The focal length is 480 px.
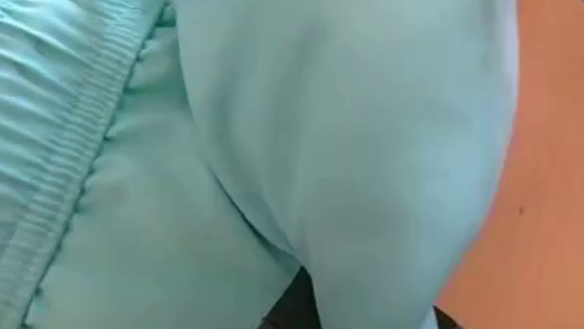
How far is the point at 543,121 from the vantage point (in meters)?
0.182

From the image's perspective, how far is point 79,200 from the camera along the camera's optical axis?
0.139 m

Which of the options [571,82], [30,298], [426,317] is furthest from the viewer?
[571,82]

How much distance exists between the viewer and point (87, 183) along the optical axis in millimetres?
140

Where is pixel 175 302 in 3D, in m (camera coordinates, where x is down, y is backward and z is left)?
(0.037, -0.126, 0.031)

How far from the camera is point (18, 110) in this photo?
143 millimetres

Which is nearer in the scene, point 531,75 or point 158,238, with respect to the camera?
point 158,238

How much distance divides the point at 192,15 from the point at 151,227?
0.064 meters

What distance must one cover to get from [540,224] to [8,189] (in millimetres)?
170

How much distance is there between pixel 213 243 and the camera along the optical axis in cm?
12.9

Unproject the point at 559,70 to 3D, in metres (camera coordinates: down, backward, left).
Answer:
(-0.036, -0.190, -0.104)

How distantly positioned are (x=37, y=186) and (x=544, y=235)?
16.3 cm

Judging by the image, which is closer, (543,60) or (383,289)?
(383,289)

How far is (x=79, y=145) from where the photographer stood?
143 mm

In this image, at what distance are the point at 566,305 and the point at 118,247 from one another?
0.140 m

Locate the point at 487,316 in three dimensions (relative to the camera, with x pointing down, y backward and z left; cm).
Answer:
(5.0, -15.5, -6.4)

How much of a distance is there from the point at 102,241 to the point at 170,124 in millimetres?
40

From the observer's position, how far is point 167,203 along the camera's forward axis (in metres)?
0.135

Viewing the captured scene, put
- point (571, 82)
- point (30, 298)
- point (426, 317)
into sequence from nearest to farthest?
point (426, 317), point (30, 298), point (571, 82)

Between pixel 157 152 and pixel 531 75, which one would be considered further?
pixel 531 75

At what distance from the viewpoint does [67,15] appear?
0.155m

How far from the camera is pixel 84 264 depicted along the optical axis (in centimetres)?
13.1

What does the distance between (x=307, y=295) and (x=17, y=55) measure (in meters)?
0.120
